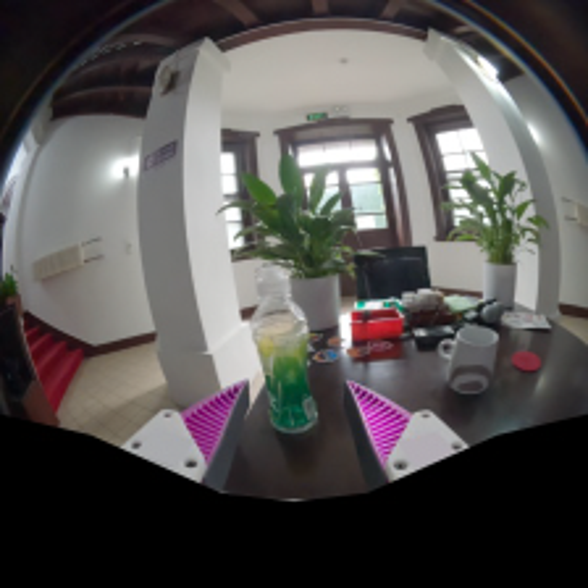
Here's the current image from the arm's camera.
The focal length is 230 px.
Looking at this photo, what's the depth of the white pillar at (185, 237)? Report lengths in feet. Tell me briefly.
Seen from the camera, the white pillar at (185, 237) lies at a depth of 4.0 feet.
